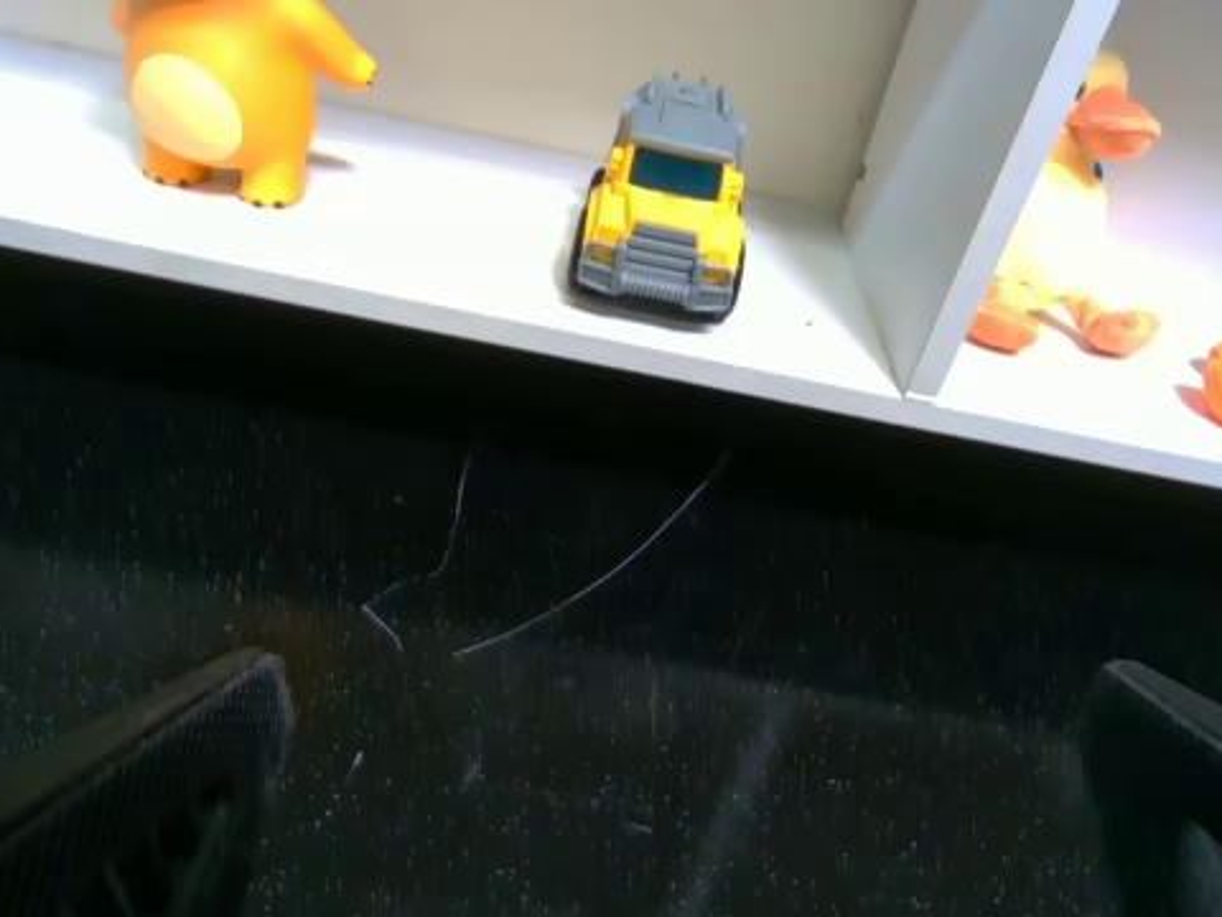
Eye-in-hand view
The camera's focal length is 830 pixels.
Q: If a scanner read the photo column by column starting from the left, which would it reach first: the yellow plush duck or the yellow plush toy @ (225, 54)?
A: the yellow plush toy
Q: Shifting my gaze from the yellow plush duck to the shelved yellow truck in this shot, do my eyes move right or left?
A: left
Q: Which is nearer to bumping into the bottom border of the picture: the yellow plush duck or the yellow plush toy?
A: the yellow plush duck
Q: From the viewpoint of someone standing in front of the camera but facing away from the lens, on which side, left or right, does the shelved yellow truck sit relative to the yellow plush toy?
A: right
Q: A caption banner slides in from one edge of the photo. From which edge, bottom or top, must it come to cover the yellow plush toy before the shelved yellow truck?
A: top
